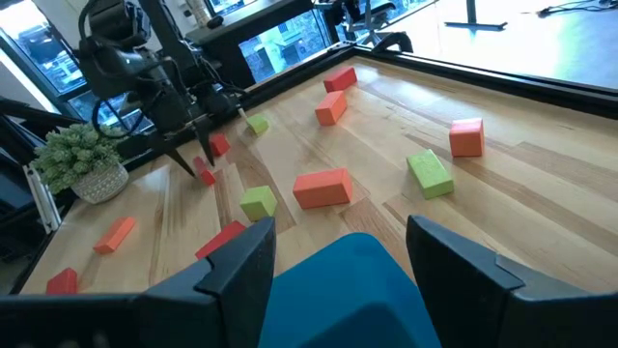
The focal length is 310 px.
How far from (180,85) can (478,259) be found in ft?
1.693

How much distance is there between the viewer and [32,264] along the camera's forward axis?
50.8 cm

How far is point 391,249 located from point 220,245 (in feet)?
0.616

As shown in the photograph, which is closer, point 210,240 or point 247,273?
point 247,273

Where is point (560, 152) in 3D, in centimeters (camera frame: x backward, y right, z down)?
(-30.5, 24.0, -2.3)

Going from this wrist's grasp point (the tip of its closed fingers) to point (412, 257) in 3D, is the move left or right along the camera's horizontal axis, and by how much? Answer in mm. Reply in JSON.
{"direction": "right", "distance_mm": 21}

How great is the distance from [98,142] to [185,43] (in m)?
0.255

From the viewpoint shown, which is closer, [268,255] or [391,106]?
[268,255]

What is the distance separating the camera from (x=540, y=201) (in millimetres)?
271

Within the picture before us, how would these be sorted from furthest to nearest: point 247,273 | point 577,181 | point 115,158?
point 115,158 → point 577,181 → point 247,273

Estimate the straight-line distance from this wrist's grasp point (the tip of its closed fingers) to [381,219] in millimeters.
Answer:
219

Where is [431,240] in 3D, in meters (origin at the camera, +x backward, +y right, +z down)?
(-0.087, 0.032, 0.018)

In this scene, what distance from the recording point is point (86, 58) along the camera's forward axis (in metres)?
0.384

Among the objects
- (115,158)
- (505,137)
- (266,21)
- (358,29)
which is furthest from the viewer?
(358,29)

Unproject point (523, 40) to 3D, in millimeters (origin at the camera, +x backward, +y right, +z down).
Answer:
(-2504, 1675, -1088)

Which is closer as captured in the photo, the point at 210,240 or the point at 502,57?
the point at 210,240

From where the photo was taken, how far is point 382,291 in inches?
7.08

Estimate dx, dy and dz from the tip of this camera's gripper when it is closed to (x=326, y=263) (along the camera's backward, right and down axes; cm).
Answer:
(-10.1, -0.3, 4.0)

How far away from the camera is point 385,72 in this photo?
61.7 centimetres

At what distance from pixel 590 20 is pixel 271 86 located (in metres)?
2.820

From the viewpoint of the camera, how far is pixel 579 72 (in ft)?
6.130

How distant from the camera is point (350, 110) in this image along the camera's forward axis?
0.538 m

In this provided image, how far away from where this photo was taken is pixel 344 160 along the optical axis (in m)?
0.424

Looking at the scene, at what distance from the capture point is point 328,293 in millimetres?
192

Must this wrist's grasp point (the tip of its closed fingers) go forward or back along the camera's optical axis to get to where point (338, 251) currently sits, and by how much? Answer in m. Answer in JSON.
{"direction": "forward", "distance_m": 0.104}

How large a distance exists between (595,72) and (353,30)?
235.6 cm

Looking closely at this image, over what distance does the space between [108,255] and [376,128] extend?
0.431m
